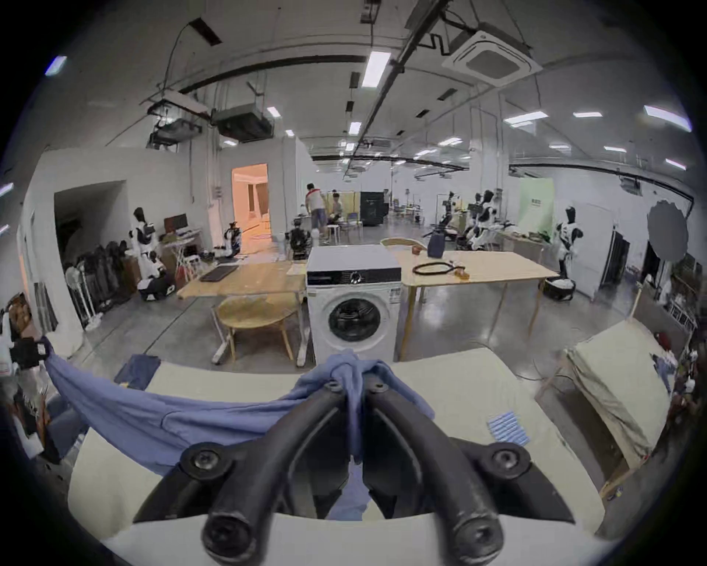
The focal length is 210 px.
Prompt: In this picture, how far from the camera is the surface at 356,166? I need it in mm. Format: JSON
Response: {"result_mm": 6305}

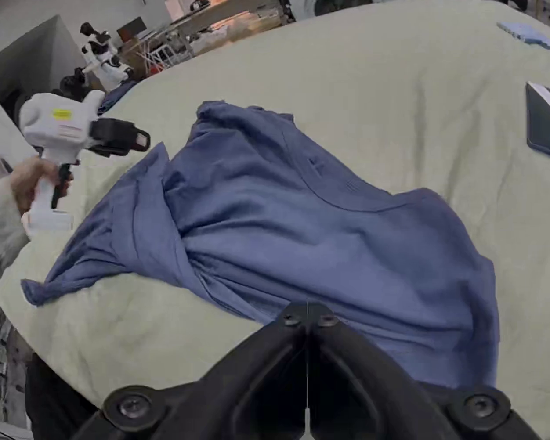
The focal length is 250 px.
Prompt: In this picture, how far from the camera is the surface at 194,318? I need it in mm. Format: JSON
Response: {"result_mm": 235}

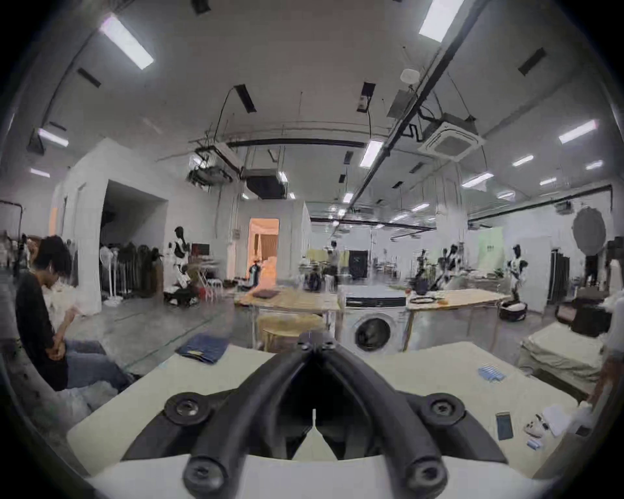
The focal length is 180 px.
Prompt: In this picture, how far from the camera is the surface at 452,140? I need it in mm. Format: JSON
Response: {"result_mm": 2295}

